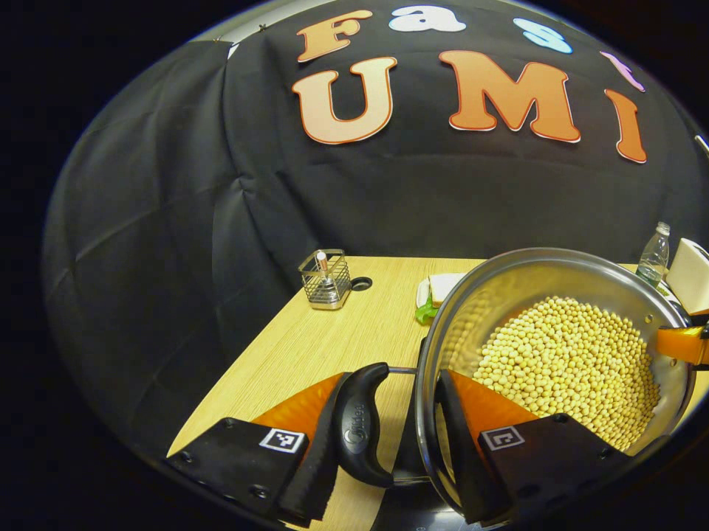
[request] Which sits further from the lens, the point at 532,299 or the point at 373,442?
(1) the point at 532,299
(2) the point at 373,442
[reply] (1) the point at 532,299
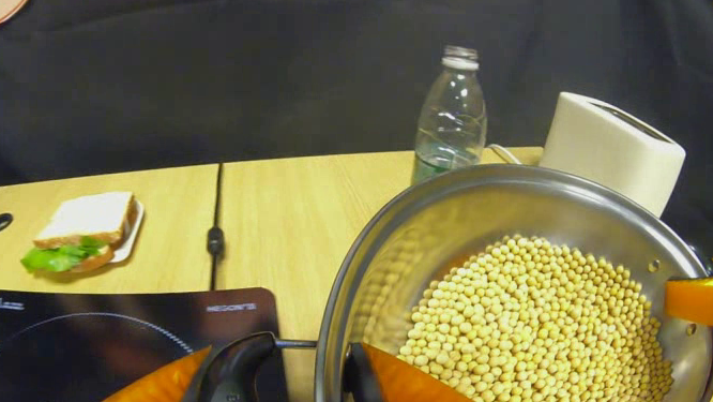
[request] Which sits further from the lens, the point at 288,67 or the point at 393,155?
(1) the point at 288,67
(2) the point at 393,155
[reply] (2) the point at 393,155
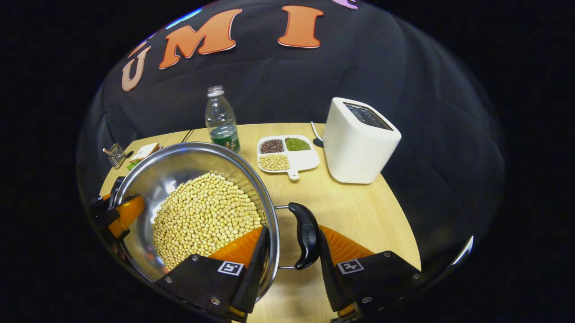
[request] Which sits further from the lens, the point at 205,260 or the point at 309,123?
(1) the point at 309,123
(2) the point at 205,260
[reply] (1) the point at 309,123
